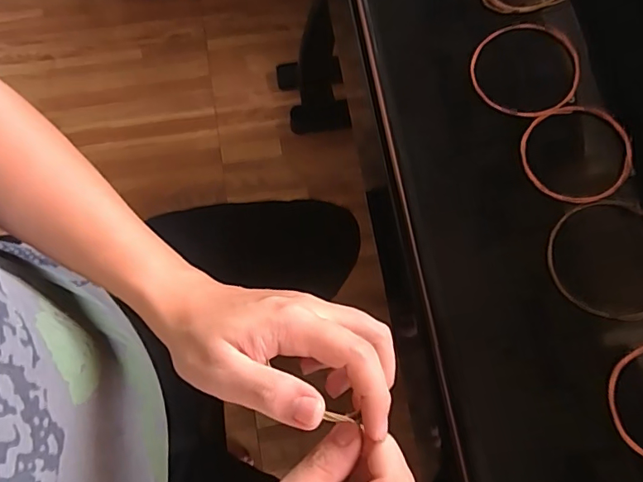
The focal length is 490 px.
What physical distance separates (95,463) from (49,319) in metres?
0.095

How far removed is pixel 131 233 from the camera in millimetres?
303

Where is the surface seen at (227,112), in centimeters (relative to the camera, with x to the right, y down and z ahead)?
(-23.6, -32.3, 121.7)

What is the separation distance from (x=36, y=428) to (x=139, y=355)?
0.150 meters

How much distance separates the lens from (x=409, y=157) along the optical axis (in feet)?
7.570

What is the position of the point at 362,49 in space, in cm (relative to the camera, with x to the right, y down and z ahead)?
(10.7, -51.5, 131.7)

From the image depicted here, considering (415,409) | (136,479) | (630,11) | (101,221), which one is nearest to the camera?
(101,221)

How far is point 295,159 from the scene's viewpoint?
118.6 cm

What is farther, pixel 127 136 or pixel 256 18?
pixel 256 18

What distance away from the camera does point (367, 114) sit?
1.246 metres

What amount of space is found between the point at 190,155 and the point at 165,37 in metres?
0.362

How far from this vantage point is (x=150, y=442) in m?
0.370

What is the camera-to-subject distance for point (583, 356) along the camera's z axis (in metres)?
1.275

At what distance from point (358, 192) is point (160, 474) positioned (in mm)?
920

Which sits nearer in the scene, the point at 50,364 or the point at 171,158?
the point at 50,364

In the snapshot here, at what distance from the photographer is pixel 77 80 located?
1.224 m

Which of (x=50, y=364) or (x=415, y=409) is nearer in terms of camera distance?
(x=50, y=364)

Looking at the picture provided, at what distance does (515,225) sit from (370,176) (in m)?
0.807

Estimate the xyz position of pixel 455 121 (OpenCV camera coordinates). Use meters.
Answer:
(0.582, -0.518, 2.148)

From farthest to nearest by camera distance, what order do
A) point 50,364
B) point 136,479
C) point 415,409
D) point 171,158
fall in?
point 171,158, point 415,409, point 136,479, point 50,364

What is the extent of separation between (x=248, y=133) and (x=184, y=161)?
0.172 meters

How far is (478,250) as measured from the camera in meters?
1.907

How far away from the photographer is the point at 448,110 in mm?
2158
